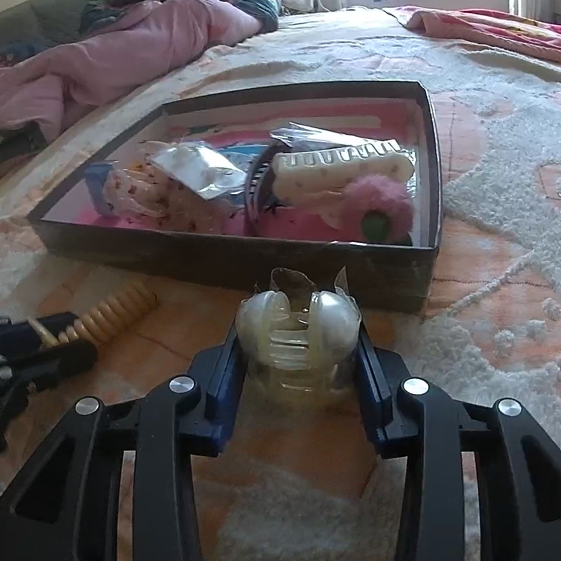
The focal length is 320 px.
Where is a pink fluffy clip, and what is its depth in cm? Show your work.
Pixel: (375, 211)
Edges: (340, 209), (413, 209)
Apparent size = 413 - 340 = 73 px
Actual size ≈ 3.4 cm
Depth = focal length * actual size / apparent size = 320 * 3.4 / 73 = 14.9 cm
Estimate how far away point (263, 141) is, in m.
0.280
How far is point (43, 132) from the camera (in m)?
0.542
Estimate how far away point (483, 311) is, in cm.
12.8
